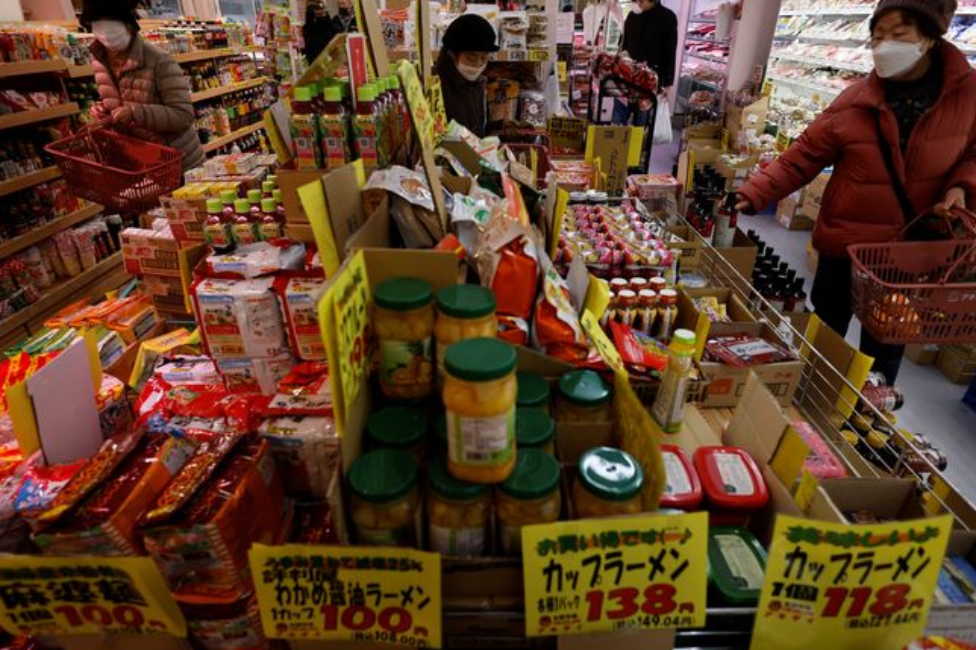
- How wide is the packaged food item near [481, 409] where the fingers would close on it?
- 0.07 m
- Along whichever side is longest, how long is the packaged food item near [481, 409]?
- 0.16 m
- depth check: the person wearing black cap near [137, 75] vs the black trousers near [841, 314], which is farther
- the person wearing black cap
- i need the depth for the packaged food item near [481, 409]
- 0.78 m
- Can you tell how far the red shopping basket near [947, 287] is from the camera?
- 1.39 m
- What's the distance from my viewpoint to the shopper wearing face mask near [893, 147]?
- 1.55 m
